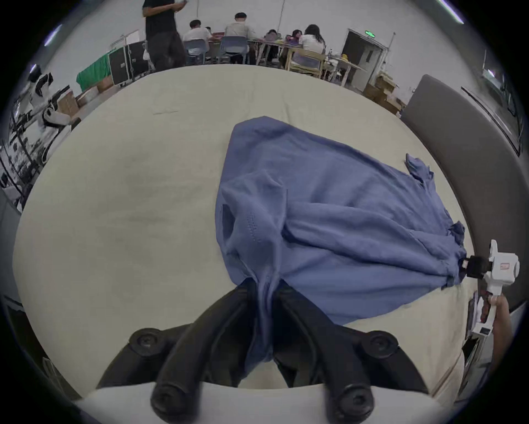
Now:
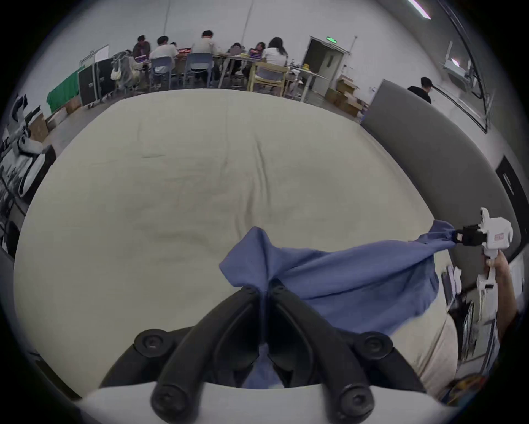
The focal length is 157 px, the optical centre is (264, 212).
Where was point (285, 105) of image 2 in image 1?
[319, 84]
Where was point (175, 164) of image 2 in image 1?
[176, 122]
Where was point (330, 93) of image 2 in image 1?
[369, 89]
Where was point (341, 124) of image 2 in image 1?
[380, 112]
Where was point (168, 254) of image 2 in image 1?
[133, 218]
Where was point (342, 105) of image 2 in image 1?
[381, 102]
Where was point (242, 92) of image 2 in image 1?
[273, 69]
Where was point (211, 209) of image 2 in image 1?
[199, 169]
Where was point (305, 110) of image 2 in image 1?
[342, 92]
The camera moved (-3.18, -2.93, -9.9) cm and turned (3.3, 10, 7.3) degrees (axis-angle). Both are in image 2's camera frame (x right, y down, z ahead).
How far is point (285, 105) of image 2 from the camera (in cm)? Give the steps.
Same point in image 1: (319, 84)
Lens distortion: too large to triangulate
Depth by eye: about 79.9 cm
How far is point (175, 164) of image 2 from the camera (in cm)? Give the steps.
Same point in image 1: (176, 122)
Lens distortion: too large to triangulate
Depth by eye: about 33.4 cm
